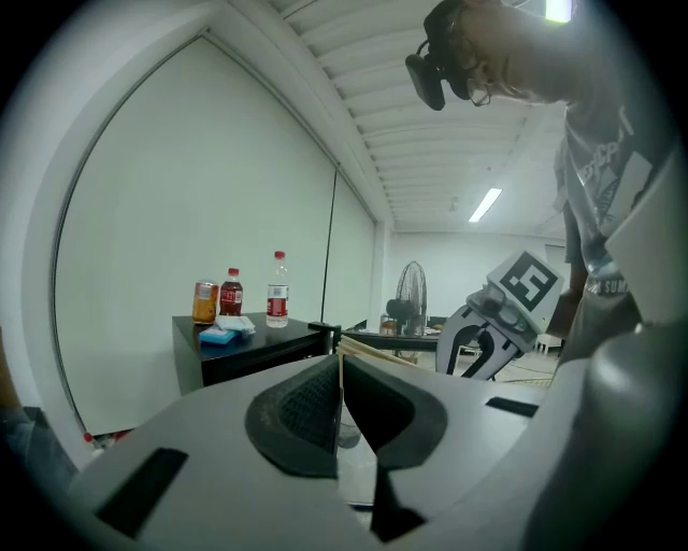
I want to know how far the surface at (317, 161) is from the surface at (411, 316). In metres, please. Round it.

1.7 m

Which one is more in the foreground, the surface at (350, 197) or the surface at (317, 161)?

the surface at (317, 161)

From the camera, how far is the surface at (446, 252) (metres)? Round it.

3.5 m

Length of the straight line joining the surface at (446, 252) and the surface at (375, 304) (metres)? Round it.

2.2 m

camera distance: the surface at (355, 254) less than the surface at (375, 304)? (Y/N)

Y

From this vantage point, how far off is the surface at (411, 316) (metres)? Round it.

1.2 m

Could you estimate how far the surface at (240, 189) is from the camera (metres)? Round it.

0.8 m

